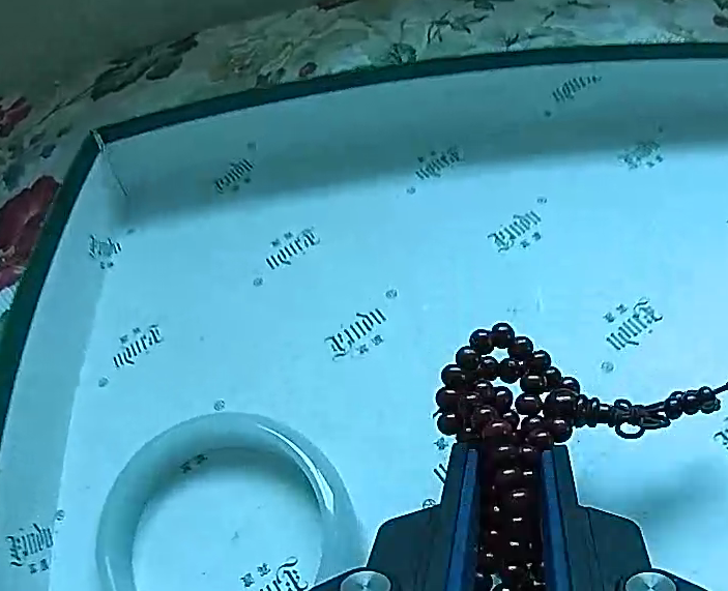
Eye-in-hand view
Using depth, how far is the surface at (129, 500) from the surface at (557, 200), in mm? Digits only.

159

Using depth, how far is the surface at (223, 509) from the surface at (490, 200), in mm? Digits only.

127

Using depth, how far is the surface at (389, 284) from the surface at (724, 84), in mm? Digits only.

145

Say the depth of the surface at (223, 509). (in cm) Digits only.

15.6

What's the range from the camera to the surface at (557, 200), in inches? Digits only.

7.9

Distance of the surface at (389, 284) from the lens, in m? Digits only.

0.191

